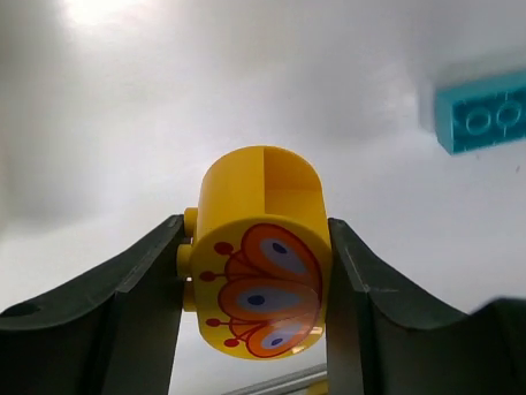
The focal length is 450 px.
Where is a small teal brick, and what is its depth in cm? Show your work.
Pixel: (509, 107)
Edges: (498, 74), (512, 141)
Size in pixels = √((512 - 498)² + (141 - 74)²) = 68 px
Actual size ≈ 3.8 cm
Distance = focal length × actual size / size in pixels = 450 × 3.8 / 68 = 25.1 cm
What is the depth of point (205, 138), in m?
0.258
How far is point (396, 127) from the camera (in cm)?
26.4
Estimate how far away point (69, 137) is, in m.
0.251
